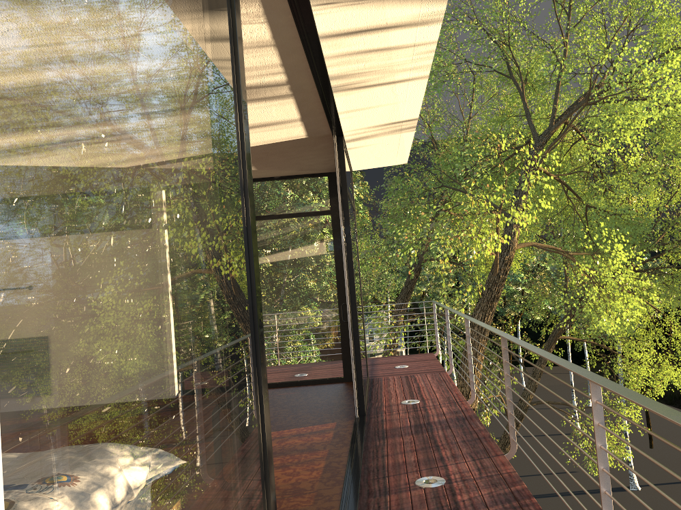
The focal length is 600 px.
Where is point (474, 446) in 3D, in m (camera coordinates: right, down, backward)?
(0.91, 1.30, -4.05)

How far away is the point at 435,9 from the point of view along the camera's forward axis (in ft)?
10.5

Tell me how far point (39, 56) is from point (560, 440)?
4375 centimetres

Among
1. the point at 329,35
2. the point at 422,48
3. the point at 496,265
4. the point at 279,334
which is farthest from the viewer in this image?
the point at 496,265

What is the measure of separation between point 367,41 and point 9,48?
323 cm

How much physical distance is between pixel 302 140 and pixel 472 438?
9.34 feet

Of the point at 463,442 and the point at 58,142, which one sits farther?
the point at 463,442

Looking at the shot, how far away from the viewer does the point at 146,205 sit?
0.61 meters

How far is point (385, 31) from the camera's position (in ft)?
10.9

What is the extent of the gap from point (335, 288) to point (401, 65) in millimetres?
3612

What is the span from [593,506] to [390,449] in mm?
27099

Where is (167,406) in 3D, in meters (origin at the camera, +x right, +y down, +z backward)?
(-0.17, 0.15, -0.62)

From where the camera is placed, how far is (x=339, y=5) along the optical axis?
288cm

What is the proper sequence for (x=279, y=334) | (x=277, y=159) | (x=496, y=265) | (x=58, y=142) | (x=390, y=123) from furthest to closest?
(x=496, y=265) > (x=279, y=334) > (x=277, y=159) > (x=390, y=123) > (x=58, y=142)

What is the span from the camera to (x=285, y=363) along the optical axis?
7.15m

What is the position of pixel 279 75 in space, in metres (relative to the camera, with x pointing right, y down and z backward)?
(-0.36, -1.08, -3.62)

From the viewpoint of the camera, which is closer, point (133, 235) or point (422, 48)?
point (133, 235)

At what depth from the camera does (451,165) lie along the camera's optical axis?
1203 centimetres

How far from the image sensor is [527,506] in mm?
2955

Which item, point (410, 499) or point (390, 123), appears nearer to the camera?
point (410, 499)

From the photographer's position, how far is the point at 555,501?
2793cm

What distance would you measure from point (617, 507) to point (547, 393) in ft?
113

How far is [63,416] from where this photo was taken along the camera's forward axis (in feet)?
1.41
